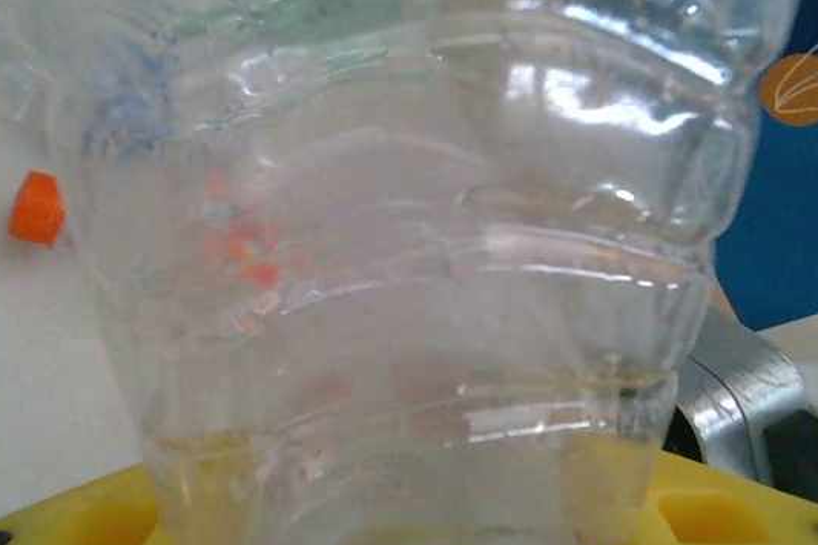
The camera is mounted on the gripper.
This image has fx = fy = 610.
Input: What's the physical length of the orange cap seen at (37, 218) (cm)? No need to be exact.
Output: 3
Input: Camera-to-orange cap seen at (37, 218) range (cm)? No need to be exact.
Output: 25
